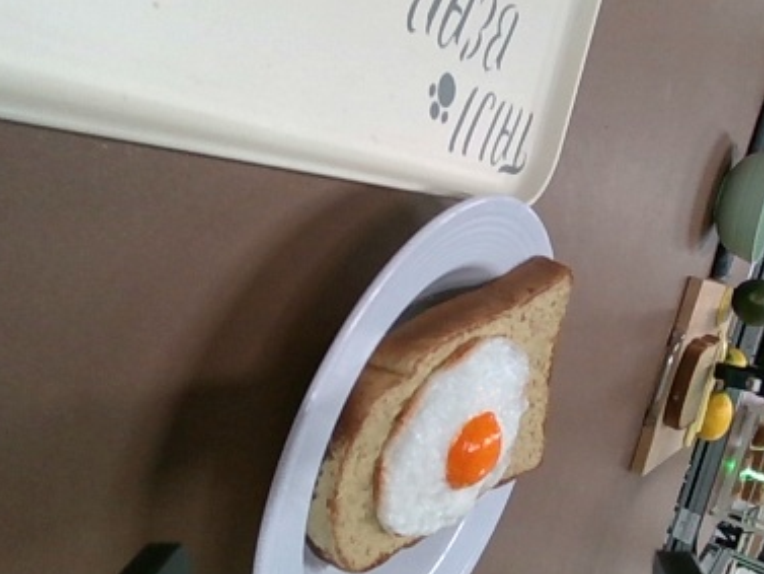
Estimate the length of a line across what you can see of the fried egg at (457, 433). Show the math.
Real span ≈ 8.8 cm
Opposite edges: (408, 533), (505, 339)
Apparent span = sqrt((505 - 408)^2 + (533 - 339)^2) = 217 px
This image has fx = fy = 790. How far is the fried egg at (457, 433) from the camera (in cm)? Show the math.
Distance from the camera = focal length * real span / apparent span = 790 * 8.8 / 217 = 32.0 cm
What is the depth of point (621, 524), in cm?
94.0
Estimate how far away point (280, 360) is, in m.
0.269
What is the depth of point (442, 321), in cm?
30.6
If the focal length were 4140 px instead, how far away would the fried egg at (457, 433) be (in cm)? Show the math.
Distance from the camera = focal length * real span / apparent span = 4140 * 8.8 / 217 = 167.9 cm
